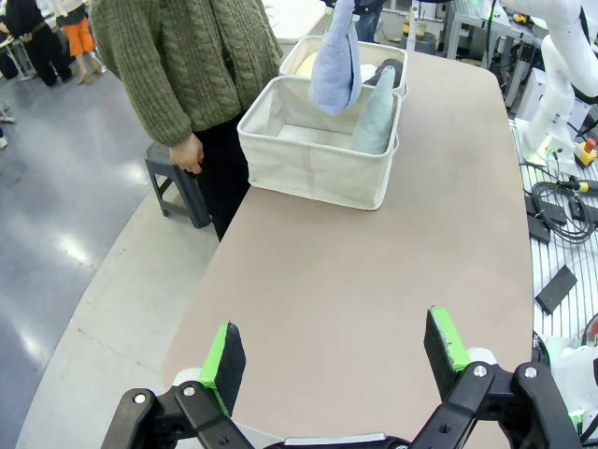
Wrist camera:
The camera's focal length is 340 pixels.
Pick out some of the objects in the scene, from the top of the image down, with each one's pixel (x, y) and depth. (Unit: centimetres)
- white fabric storage bin: [369, 53], 80.0 cm
- blue stuffed toy: [335, 85], 49.4 cm
- light green stuffed toy: [373, 129], 60.1 cm
- white fabric storage bin: [290, 146], 57.4 cm
- gray plastic stool: [158, 161], 146.4 cm

